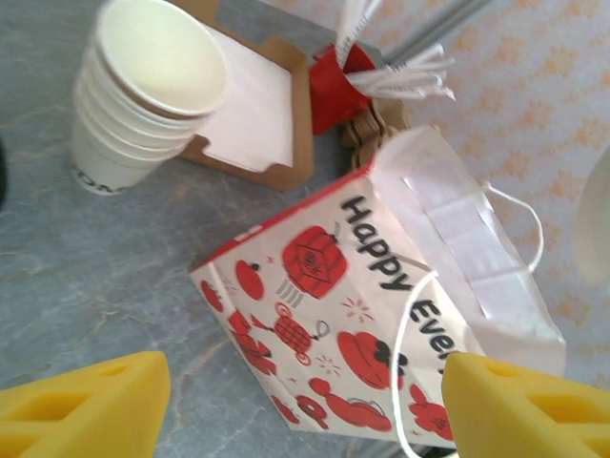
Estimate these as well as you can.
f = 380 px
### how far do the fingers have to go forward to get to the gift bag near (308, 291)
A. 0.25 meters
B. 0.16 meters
B. 0.16 meters

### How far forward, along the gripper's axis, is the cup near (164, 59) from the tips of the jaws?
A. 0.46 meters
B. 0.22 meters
B. 0.22 meters

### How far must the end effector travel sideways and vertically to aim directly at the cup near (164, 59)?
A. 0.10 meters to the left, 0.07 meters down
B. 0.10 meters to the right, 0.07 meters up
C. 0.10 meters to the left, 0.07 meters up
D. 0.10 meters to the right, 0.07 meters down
C. 0.10 meters to the left, 0.07 meters up

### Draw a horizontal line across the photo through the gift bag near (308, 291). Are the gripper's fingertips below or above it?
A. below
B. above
A. below

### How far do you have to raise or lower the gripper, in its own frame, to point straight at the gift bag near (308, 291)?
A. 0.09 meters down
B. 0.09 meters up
A. 0.09 meters down

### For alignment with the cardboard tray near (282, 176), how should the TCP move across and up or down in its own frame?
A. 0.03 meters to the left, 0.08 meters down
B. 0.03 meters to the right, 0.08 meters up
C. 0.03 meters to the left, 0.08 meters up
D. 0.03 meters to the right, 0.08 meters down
A. 0.03 meters to the left, 0.08 meters down

